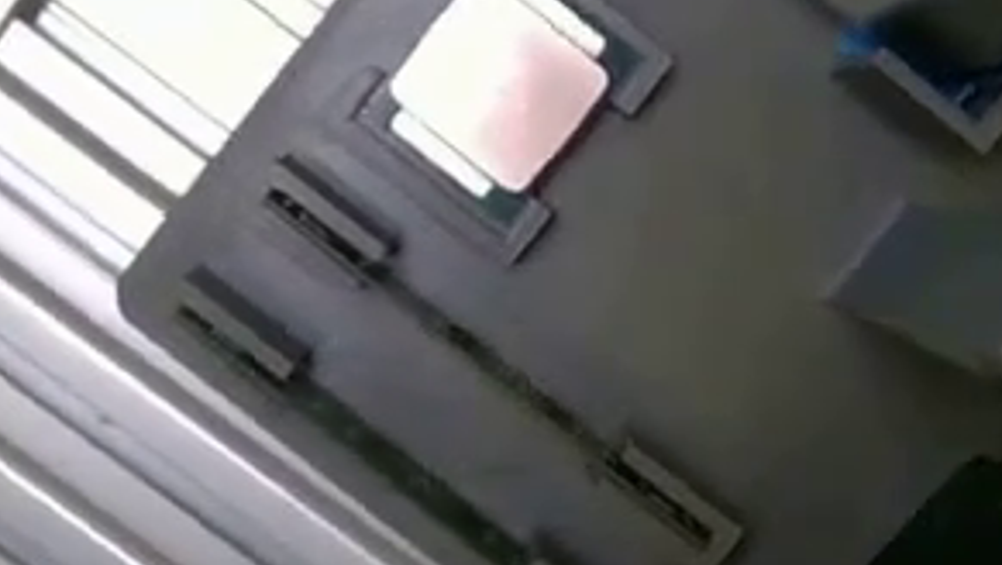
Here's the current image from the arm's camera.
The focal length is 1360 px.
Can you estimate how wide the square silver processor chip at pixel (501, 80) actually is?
Approx. 0.042 m
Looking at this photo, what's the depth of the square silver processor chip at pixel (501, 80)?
Approx. 0.326 m
